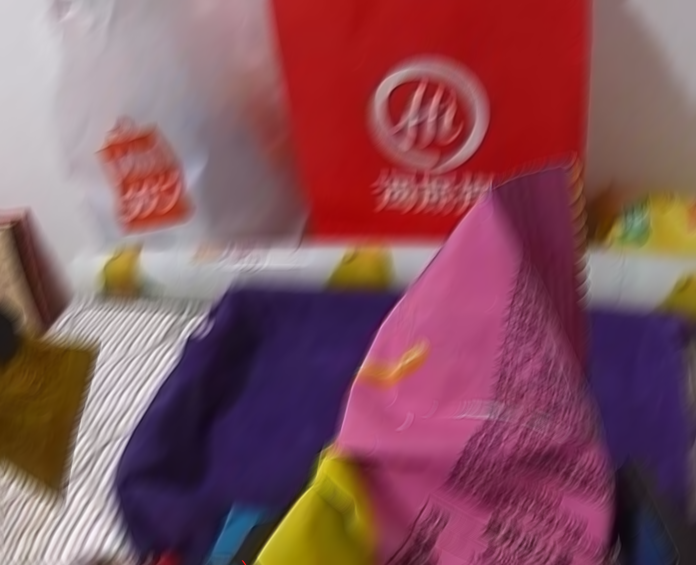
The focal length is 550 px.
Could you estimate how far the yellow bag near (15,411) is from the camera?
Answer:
15.9cm
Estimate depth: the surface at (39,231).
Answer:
79.2cm
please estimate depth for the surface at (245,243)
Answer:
49.0cm
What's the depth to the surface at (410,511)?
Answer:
8.0cm
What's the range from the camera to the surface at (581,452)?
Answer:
8.3cm
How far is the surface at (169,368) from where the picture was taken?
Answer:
44.9cm
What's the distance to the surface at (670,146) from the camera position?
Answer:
43.9cm
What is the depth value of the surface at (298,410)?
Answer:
37.8cm
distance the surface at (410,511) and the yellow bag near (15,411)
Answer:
14.7cm
